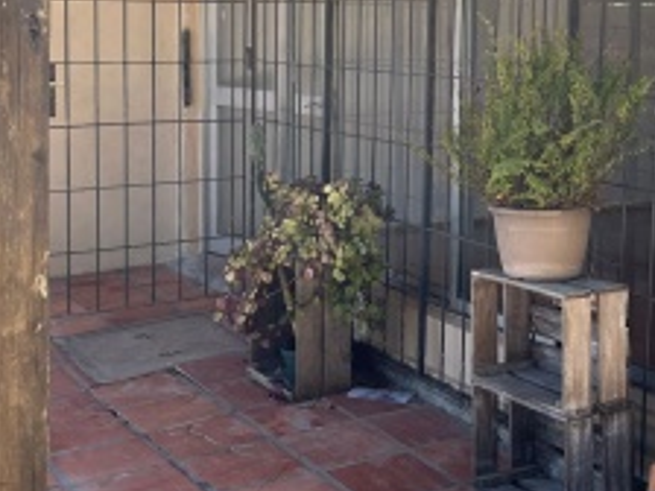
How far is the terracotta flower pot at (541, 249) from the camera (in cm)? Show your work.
Endpoints: (495, 237), (589, 237)
Actual size ≈ 26.1 cm
Size in the image = 589 - 495 = 94 px
Focal length ≈ 1170 px
Depth = focal length × actual size / size in the image = 1170 × 26.1 / 94 = 324.9 cm
